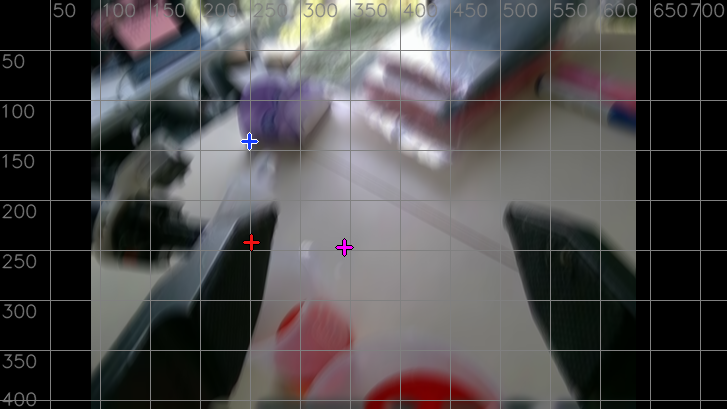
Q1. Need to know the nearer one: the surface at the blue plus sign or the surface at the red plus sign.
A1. surface at the red plus sign

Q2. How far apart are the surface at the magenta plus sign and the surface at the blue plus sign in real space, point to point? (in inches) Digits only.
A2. 11.7

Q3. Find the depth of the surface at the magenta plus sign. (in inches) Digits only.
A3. 13.5

